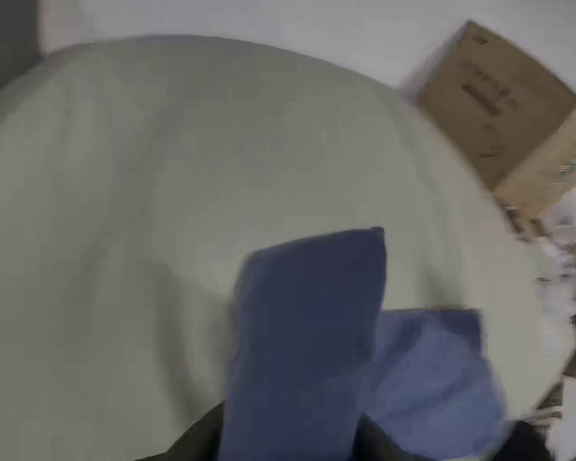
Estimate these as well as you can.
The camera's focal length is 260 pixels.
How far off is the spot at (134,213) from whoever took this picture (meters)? 0.223 m
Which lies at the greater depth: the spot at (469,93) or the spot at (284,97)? the spot at (469,93)
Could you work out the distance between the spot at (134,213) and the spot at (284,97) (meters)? 0.385 m
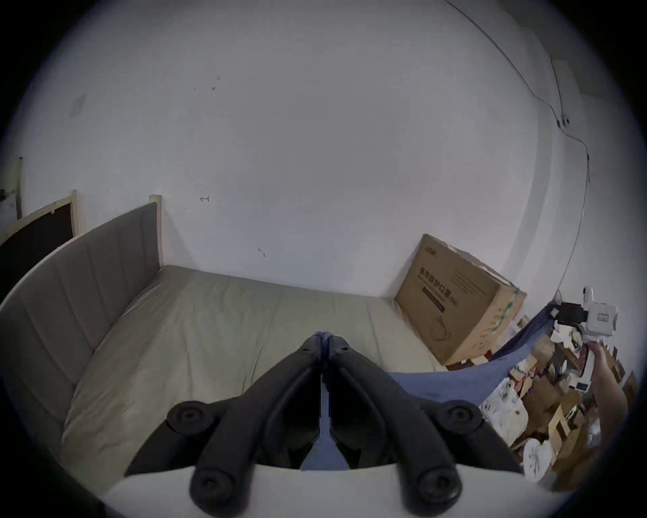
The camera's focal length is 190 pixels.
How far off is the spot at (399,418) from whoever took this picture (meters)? 0.045 m
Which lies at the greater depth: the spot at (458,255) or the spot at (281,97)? the spot at (458,255)
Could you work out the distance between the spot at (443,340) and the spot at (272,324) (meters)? 0.839 m
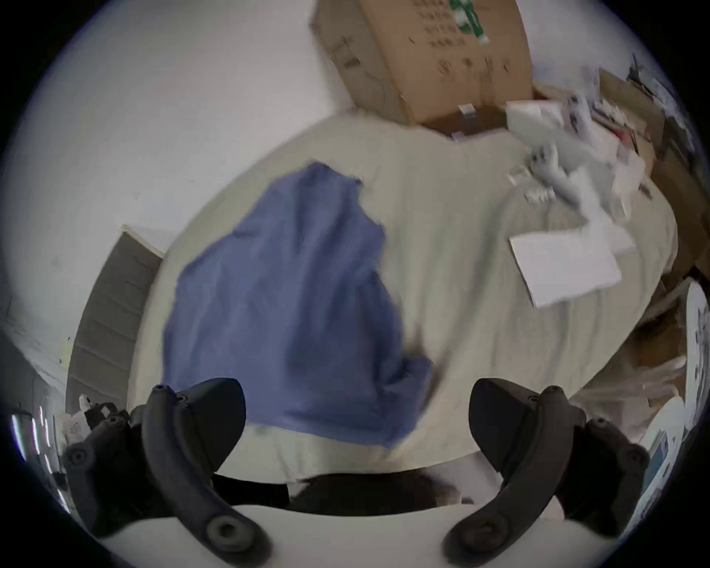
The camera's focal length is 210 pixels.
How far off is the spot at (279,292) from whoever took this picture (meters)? 0.308 m
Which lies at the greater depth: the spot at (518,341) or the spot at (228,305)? the spot at (228,305)
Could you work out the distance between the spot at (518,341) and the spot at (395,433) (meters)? 0.147 m
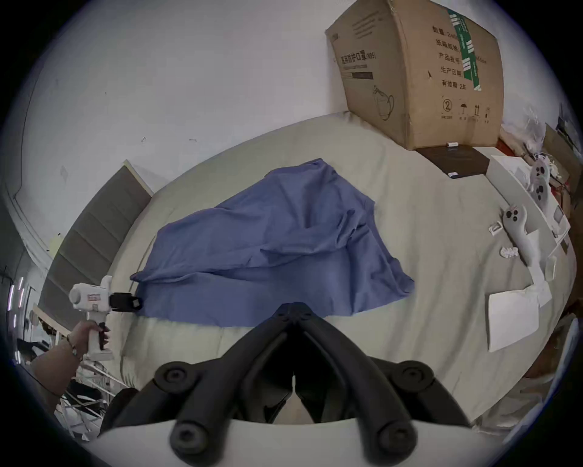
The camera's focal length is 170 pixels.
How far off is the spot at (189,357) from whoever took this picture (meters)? 0.208 m
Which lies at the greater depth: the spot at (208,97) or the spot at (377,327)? the spot at (208,97)
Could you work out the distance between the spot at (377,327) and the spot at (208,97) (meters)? 1.134 m
